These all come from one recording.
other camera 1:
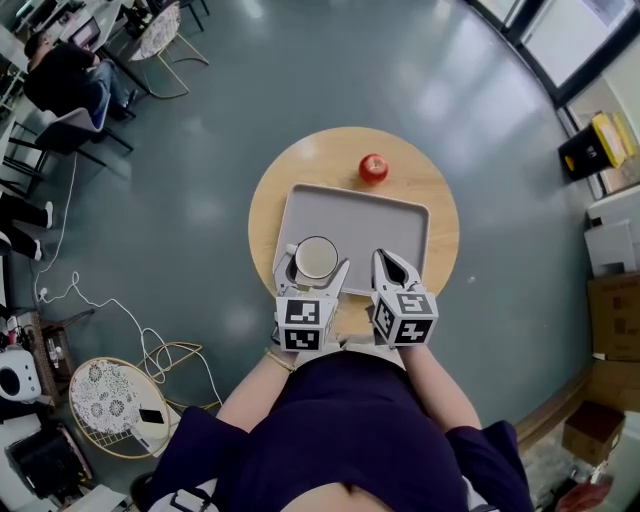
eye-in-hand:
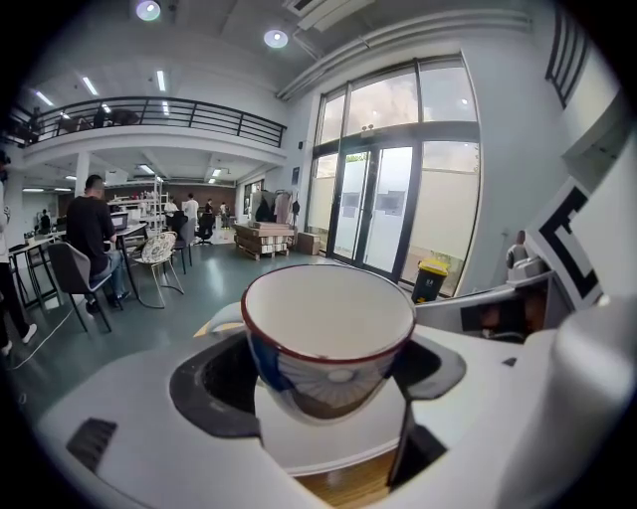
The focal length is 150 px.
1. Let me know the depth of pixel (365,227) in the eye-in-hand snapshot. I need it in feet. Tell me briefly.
It's about 8.8 ft away.
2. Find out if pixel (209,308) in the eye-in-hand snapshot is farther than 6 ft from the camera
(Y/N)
N
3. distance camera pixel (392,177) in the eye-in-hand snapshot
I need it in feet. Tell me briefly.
Approximately 7.3 ft.
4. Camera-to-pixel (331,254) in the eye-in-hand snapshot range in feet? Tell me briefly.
10.7 ft from the camera.
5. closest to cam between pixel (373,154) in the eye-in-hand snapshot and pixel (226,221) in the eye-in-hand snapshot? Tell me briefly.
Pixel (373,154) in the eye-in-hand snapshot is in front.
